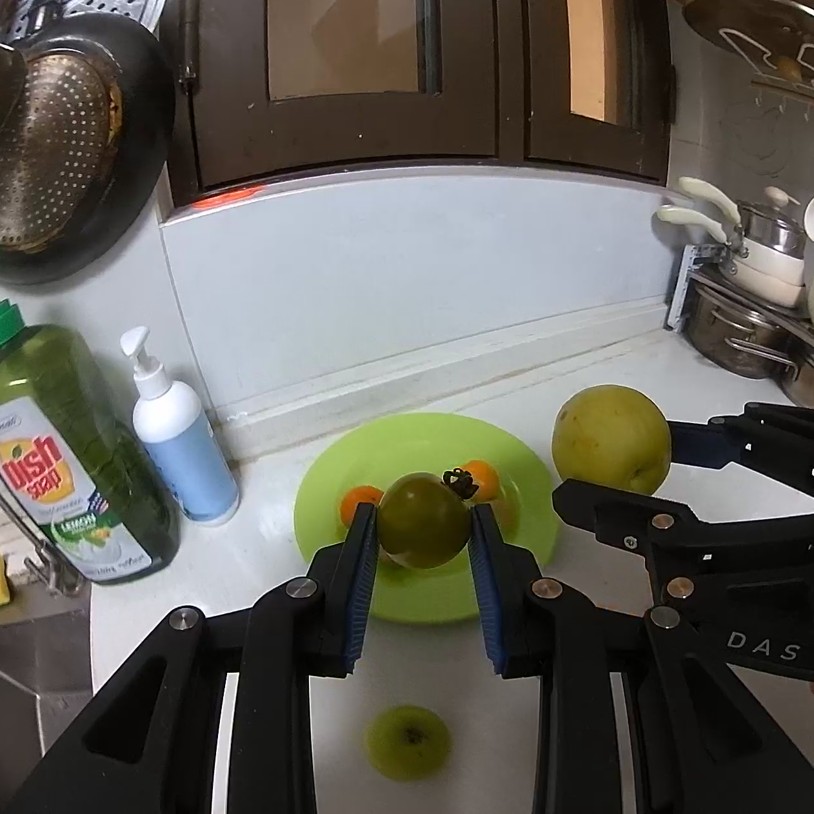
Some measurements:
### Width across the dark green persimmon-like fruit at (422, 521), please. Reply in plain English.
2.7 cm wide.

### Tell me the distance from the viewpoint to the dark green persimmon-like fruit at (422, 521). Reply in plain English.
That's 10.7 cm.

